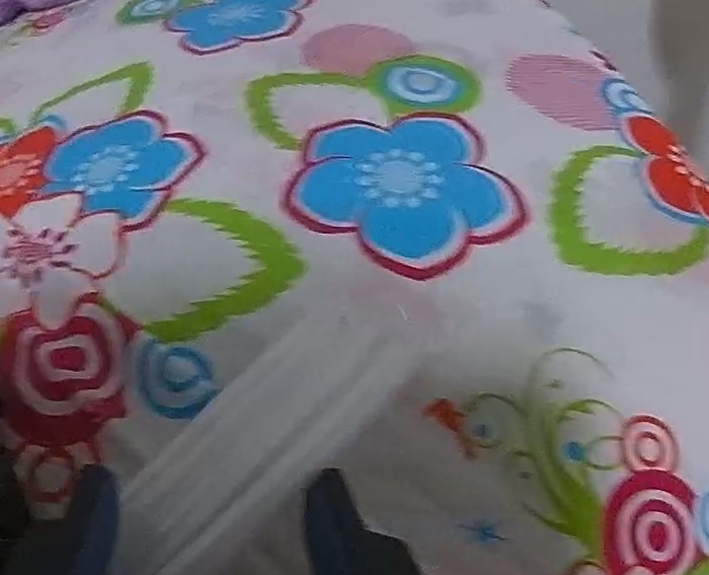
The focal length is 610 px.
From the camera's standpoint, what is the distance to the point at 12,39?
1.118ft

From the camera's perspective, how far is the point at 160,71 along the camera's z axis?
0.276m

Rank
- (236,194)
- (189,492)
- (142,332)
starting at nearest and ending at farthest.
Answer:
(189,492)
(142,332)
(236,194)

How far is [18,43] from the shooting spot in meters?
0.334

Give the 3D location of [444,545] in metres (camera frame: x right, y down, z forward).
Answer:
(0.022, 0.057, 0.127)

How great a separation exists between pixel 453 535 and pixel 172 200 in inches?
5.74

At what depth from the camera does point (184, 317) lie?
172 millimetres

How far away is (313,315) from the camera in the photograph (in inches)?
6.72

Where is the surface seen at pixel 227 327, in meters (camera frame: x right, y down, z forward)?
(-0.036, 0.011, 0.169)

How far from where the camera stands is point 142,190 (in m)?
0.213

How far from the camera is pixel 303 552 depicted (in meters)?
0.127

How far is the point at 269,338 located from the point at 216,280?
2.9 centimetres

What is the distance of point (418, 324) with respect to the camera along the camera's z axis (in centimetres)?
16.8

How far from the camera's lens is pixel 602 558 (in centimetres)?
12.3

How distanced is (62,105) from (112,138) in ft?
0.177

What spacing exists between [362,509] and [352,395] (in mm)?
31

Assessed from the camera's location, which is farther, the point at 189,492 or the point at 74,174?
the point at 74,174

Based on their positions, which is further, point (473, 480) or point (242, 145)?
point (242, 145)

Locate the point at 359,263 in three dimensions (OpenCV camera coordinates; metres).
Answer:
(0.002, -0.007, 0.183)

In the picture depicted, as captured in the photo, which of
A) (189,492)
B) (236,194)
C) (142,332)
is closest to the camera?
(189,492)

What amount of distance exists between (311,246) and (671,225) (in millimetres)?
127

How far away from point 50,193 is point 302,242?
108 millimetres

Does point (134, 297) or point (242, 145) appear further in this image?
point (242, 145)
